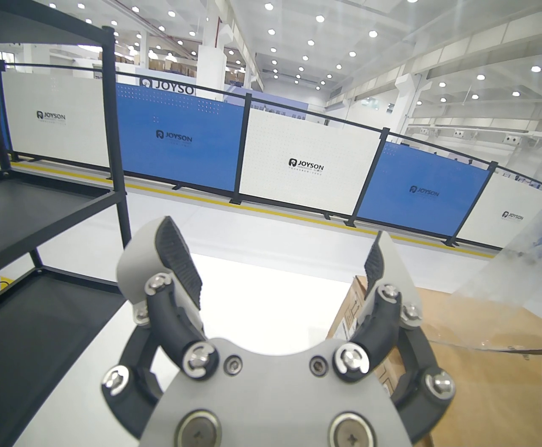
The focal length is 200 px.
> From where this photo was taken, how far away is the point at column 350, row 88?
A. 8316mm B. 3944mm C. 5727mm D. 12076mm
C
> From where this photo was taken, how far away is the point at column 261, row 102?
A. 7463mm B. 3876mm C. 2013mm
C
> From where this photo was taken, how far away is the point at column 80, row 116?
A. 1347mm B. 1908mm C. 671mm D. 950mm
B
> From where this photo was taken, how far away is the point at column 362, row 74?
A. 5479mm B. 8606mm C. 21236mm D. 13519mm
A
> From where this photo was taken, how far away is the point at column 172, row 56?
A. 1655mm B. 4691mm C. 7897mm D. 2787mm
B
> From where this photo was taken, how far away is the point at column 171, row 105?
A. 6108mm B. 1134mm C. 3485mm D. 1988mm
D
